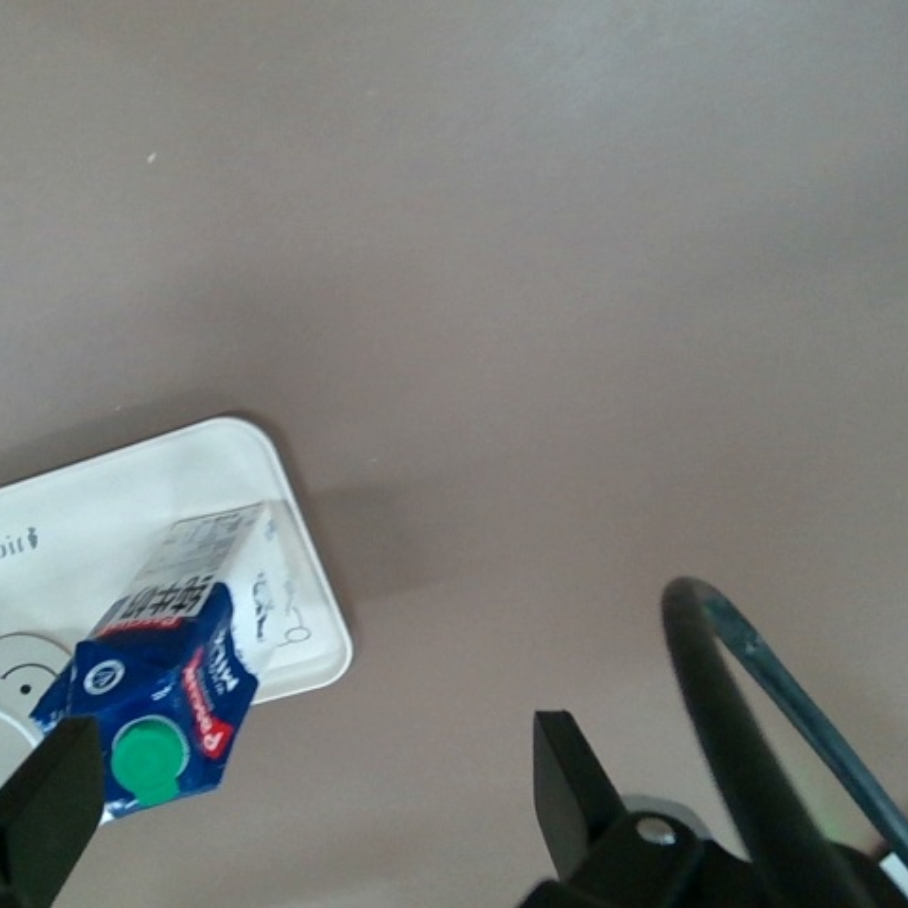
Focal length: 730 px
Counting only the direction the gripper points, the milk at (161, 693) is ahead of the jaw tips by sixteen centimetres.
